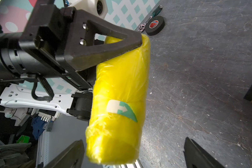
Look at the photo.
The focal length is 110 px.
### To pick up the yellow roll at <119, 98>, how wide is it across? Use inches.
approximately 2.2 in

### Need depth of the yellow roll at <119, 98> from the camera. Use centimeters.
approximately 10.1 cm

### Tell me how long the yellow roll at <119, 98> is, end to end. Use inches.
approximately 4.0 in

